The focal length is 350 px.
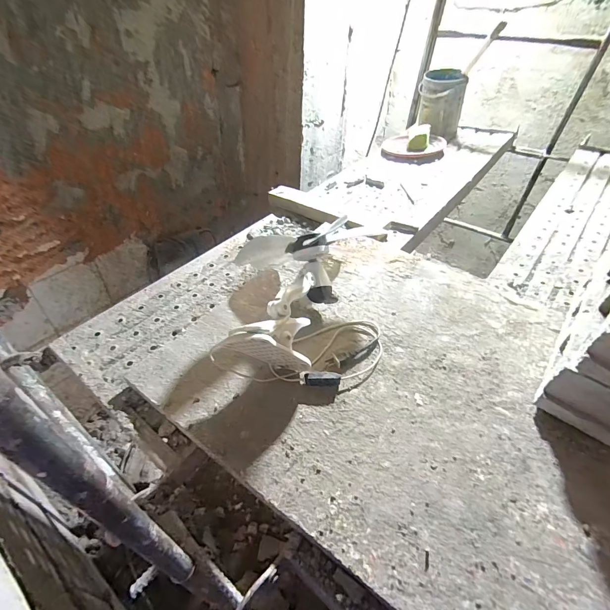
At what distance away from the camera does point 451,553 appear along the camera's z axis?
0.416m

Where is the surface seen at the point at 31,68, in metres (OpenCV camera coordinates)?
(-0.660, -0.570, 0.847)

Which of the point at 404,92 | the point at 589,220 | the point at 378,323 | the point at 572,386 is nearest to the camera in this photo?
the point at 572,386

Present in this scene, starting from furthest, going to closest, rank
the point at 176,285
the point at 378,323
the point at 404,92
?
the point at 404,92 → the point at 176,285 → the point at 378,323

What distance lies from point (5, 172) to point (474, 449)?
1230 mm

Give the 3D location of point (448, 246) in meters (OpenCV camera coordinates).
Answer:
(0.980, -0.401, 2.400)

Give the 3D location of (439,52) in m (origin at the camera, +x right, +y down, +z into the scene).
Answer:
(0.562, -1.053, 1.462)

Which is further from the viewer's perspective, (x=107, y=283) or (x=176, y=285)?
(x=107, y=283)

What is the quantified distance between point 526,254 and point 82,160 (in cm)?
128.0

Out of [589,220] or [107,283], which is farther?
[107,283]

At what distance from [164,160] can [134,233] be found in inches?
11.18

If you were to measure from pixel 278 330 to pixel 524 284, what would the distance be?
2.161 ft

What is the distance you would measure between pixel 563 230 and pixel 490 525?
2.916 feet

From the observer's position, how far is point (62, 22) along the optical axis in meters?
0.846

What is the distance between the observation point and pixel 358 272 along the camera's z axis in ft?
2.635

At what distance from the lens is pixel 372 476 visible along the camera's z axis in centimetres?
48.2

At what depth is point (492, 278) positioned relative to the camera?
859mm

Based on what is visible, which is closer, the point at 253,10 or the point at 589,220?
the point at 589,220

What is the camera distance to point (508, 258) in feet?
3.010

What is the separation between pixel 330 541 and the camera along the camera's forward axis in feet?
1.394

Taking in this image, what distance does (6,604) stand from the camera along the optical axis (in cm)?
43.0

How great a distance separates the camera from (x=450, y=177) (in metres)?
1.184

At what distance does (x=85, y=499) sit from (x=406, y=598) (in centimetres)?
35.5
